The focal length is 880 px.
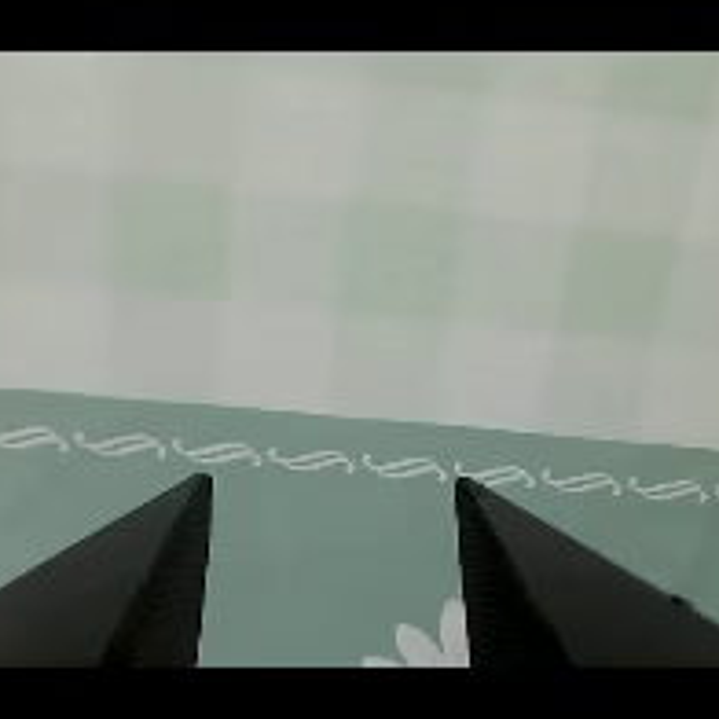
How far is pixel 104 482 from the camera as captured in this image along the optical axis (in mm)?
323

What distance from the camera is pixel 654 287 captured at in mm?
316

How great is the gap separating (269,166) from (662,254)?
0.460 ft

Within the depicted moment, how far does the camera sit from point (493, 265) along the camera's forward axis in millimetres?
309

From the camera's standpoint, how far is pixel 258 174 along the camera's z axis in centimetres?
29.2

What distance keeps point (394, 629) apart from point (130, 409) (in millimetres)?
137

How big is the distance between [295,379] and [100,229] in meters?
0.084

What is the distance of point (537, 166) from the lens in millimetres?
298

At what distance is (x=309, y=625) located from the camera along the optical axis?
0.349m

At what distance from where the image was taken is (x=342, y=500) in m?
0.333

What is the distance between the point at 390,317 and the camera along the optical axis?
31.2 cm

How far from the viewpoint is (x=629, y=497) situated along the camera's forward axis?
34.3 cm

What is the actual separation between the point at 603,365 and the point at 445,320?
62mm

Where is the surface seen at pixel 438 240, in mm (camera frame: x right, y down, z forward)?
(27, -41, 304)

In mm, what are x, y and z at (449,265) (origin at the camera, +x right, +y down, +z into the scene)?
(31, -33, 307)

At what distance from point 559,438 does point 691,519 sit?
0.067 meters

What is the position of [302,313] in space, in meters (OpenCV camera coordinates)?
(-0.020, -0.016, 0.309)

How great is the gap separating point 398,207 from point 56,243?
0.378 feet
